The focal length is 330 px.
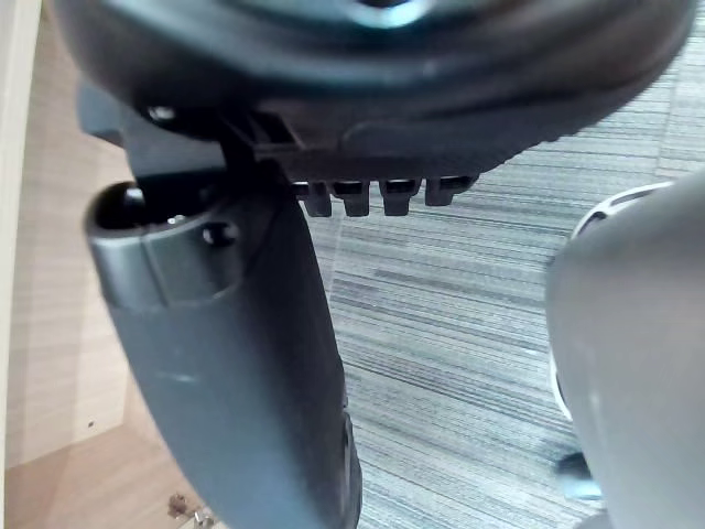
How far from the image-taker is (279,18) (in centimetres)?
3.8

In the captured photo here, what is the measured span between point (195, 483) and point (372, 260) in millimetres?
610

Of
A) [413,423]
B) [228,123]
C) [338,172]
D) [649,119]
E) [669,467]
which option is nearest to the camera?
[228,123]

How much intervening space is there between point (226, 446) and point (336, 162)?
0.058 m

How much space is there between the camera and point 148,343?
50mm

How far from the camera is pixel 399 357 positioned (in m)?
0.647

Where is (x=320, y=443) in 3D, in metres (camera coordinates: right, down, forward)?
(-0.009, 0.038, 0.071)

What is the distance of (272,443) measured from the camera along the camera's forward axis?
0.061 m

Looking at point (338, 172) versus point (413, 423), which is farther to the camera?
point (413, 423)

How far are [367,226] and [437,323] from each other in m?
0.235

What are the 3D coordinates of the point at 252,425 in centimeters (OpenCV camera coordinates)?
(-1.9, 2.8, 5.8)

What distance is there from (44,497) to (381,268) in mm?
744

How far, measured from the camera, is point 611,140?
518mm

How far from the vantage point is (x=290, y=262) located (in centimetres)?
6.1

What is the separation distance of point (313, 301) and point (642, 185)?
633 millimetres

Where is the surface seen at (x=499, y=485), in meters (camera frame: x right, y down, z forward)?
(0.244, 0.380, 0.579)

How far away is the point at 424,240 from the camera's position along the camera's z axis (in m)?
0.630

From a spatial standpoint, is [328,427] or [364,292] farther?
[364,292]

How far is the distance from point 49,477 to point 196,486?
2.859ft

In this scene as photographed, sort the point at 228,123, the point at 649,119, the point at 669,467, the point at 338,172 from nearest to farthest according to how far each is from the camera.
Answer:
1. the point at 228,123
2. the point at 338,172
3. the point at 669,467
4. the point at 649,119

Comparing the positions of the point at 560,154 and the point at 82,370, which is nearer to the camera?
the point at 560,154

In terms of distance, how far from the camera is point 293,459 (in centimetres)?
6.5

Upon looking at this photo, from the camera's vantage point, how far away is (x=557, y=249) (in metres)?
0.546
